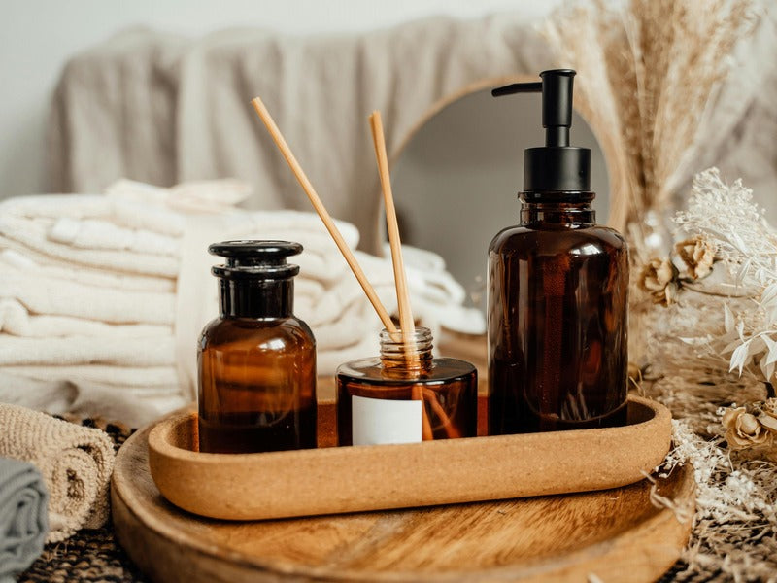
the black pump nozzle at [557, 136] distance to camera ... 64.4 centimeters.
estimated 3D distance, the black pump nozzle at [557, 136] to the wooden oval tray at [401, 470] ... 19.8 centimeters.
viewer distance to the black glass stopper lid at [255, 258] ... 61.5 centimeters.
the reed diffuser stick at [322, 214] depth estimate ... 64.4 centimeters.
